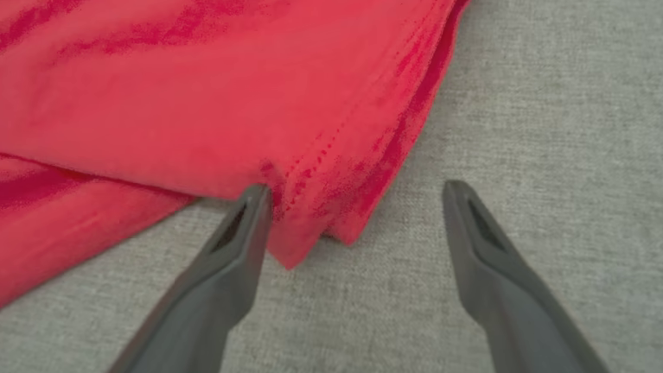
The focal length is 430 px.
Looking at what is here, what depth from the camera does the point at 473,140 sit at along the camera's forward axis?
5.38 inches

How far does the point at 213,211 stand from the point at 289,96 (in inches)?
1.74

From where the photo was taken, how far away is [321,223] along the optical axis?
0.112m

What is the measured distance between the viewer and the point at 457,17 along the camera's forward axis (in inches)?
5.80

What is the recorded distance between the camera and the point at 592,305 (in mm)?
109

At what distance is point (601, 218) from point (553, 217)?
13mm

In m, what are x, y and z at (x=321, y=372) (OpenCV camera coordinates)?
(-0.002, 0.048, 0.114)

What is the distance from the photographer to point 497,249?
0.295ft

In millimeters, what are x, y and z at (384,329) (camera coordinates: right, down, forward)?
(14, 38, 116)

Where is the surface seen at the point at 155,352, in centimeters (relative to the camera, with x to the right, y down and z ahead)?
(-2.7, 2.6, 6.8)

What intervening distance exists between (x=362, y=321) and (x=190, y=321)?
0.056m

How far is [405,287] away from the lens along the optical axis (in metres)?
0.120

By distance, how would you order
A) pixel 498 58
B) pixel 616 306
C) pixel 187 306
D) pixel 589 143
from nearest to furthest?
pixel 187 306 < pixel 616 306 < pixel 589 143 < pixel 498 58

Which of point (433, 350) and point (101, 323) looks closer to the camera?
point (433, 350)

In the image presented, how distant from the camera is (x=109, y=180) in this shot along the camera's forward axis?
0.459 ft

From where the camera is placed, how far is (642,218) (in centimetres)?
11.6

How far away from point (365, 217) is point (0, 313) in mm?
122

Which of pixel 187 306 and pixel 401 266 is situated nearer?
pixel 187 306

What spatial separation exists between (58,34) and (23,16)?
0.129 ft

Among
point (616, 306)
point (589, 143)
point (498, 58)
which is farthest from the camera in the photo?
point (498, 58)

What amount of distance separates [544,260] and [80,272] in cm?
14.0

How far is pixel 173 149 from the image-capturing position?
132 mm

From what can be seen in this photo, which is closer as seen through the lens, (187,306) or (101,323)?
(187,306)
